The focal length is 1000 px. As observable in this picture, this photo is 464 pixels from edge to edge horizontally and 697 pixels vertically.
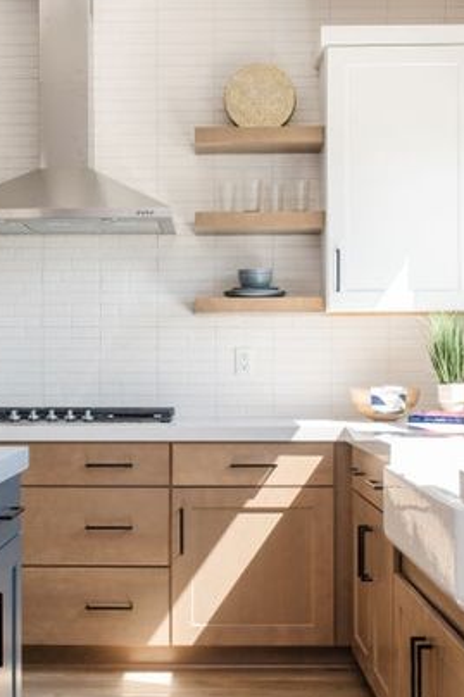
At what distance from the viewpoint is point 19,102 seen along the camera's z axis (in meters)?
4.15

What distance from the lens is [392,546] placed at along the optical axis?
106 inches

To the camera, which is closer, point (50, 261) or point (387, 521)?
point (387, 521)

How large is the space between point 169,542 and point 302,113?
6.07ft

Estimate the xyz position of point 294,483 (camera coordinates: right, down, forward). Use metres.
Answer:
(0.22, 0.48, 3.51)

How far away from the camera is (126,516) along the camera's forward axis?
349 centimetres

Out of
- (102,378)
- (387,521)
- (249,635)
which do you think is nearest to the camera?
(387,521)

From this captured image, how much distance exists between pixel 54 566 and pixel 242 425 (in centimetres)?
83

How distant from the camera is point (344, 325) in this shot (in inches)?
163

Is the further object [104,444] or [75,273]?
[75,273]

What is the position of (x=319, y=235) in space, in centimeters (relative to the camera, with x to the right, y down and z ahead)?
(36, -46, 409)

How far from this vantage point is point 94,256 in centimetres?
411

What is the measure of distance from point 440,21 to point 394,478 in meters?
2.51

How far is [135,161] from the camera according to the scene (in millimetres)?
4129

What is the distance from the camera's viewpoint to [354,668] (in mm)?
3534

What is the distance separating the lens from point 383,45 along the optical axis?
384 centimetres

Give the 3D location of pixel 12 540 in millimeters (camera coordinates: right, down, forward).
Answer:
(-506, 444, 2271)

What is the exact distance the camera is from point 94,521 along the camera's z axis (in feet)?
11.4

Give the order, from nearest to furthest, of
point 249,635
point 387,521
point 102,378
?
point 387,521, point 249,635, point 102,378

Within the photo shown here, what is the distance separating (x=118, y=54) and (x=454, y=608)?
2.91m

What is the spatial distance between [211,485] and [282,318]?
0.92 metres

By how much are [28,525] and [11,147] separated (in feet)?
5.30
